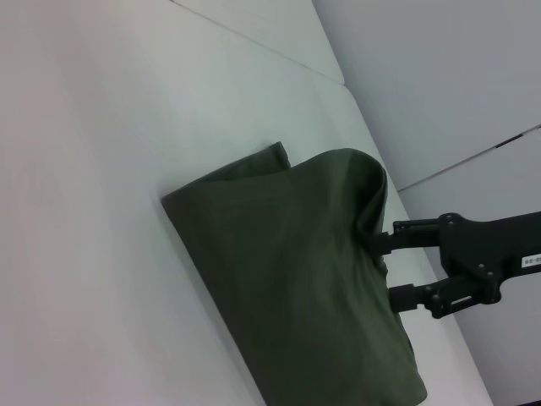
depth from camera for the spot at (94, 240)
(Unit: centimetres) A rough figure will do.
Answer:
29
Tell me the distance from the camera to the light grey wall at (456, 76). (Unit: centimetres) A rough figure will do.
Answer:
82
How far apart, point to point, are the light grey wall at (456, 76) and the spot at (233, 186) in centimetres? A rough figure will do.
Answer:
59
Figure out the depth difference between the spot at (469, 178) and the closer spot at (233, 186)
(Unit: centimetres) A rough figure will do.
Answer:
45
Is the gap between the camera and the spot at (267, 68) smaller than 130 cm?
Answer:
Yes
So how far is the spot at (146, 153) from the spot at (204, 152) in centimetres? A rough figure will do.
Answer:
7
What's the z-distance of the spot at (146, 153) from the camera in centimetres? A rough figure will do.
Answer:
36
